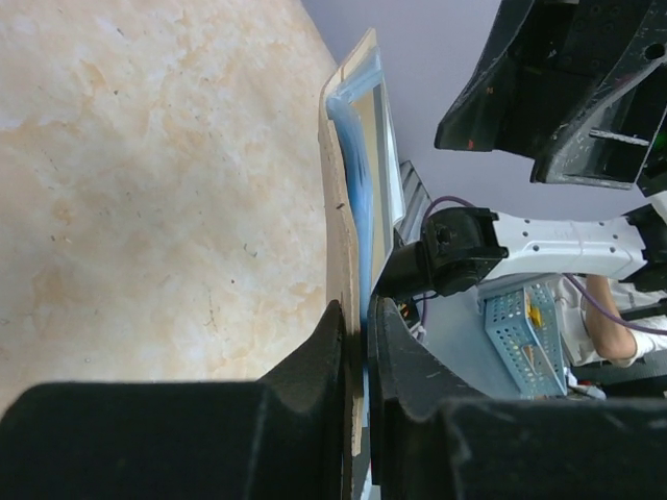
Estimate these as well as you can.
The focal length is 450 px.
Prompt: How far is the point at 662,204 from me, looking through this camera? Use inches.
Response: Roughly 16.0 inches.

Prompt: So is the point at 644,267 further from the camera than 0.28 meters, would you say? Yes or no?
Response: Yes.

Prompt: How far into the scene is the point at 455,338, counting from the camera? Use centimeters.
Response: Roughly 71.4 centimeters.

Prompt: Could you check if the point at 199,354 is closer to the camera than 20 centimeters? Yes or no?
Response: No.

